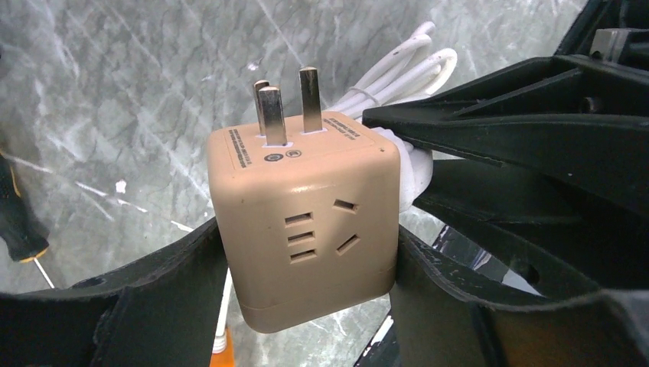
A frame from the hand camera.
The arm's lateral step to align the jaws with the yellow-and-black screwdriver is 6.3 inches to the left.
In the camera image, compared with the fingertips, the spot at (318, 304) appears lower.
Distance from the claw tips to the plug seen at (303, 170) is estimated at 2.5 inches.
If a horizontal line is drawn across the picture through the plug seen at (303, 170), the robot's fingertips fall below it.
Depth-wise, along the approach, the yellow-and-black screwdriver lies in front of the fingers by 0.3 inches.
